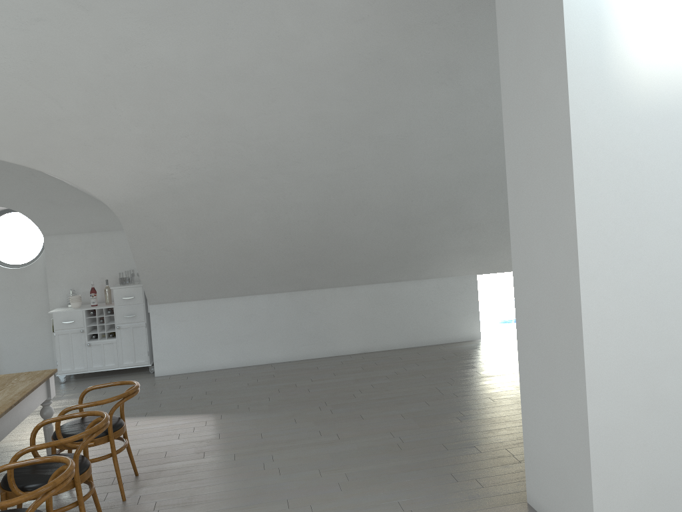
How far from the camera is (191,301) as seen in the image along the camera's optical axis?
7.51 meters

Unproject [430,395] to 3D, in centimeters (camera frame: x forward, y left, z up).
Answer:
(588, -89, -156)

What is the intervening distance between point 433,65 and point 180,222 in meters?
3.02

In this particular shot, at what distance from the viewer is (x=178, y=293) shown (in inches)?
287

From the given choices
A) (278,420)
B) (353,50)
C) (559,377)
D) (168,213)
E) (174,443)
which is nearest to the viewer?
(559,377)

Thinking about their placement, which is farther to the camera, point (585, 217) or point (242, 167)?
point (242, 167)

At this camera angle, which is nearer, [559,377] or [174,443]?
[559,377]

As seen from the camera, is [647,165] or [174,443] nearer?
[647,165]

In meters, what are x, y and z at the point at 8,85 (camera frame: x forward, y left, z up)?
(4.48, 2.52, 1.16)

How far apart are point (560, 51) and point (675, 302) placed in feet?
4.52

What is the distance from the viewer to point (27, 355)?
7960 mm

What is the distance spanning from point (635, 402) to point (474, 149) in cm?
350

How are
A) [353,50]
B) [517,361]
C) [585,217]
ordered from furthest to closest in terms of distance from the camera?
[517,361]
[353,50]
[585,217]

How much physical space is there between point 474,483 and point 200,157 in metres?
3.56

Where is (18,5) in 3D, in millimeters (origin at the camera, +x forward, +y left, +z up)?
(3980, 2171, 1567)

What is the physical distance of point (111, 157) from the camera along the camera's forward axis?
526 cm

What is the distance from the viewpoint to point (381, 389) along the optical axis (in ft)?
20.3

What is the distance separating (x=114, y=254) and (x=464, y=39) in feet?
18.0

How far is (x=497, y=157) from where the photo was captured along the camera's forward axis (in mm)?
6165

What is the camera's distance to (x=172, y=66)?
180 inches

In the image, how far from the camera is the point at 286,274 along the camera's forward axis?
24.1 ft

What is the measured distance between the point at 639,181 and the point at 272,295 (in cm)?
542

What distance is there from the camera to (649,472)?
9.71 feet
